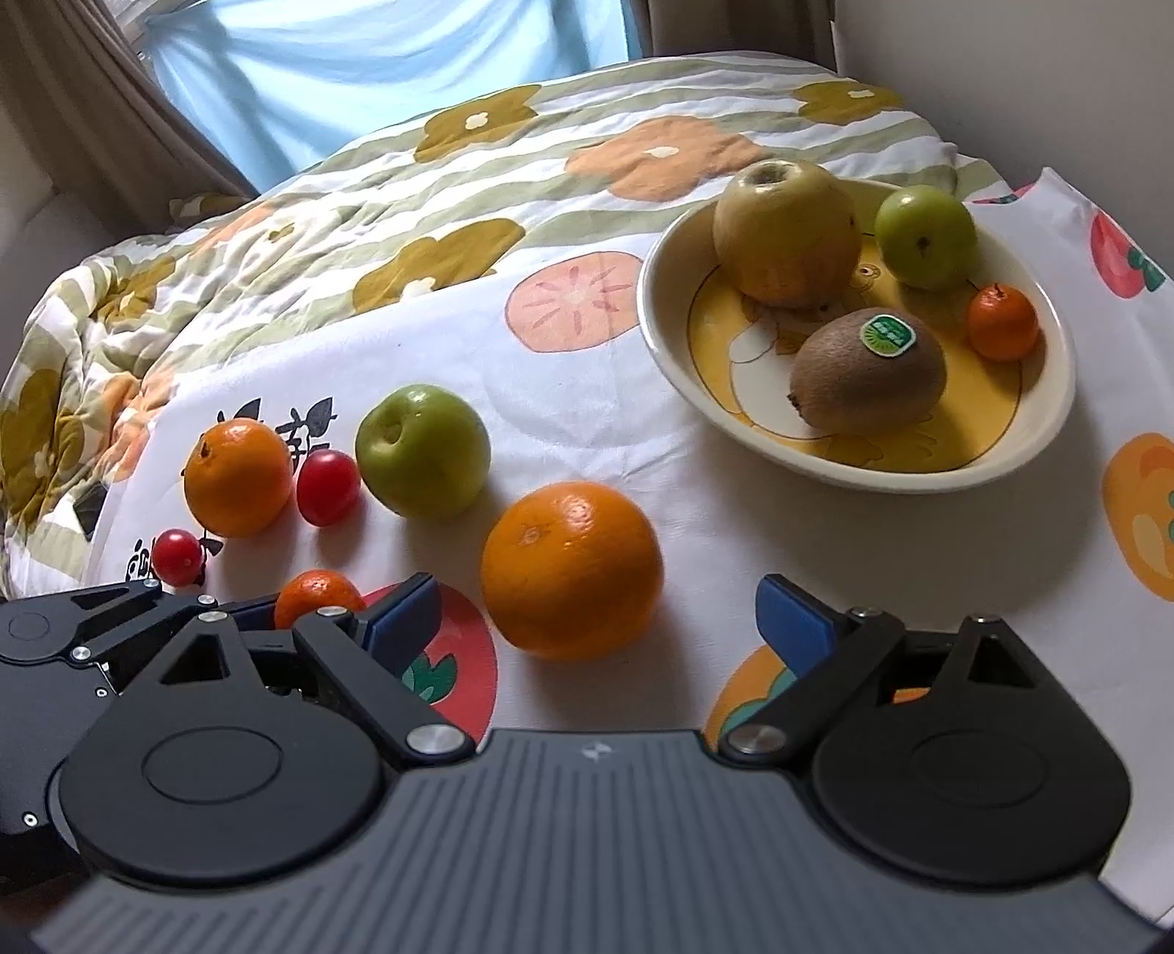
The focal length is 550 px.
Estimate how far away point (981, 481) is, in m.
0.14
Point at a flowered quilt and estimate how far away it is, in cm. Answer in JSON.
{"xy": [507, 180], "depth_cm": 76.4}
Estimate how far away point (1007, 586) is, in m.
0.15
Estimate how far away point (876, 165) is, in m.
0.61
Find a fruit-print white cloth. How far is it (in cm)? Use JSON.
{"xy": [1025, 548], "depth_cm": 15.9}
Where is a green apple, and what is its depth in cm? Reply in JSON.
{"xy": [422, 448], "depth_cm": 19.1}
